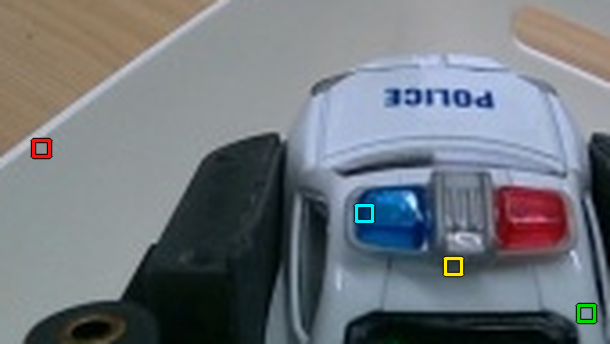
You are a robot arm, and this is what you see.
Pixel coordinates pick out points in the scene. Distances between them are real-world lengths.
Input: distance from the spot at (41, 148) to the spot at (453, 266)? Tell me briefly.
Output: Around 17.6 centimetres, point to point.
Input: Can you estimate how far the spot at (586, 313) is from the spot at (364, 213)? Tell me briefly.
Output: About 2.2 centimetres apart.
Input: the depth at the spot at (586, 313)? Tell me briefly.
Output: I'd say 6.9 centimetres.
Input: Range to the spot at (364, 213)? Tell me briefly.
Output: About 7.2 centimetres.
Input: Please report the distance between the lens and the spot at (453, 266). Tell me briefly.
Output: 7.1 centimetres, roughly.
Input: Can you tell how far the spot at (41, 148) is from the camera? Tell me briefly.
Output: That's 22.4 centimetres.
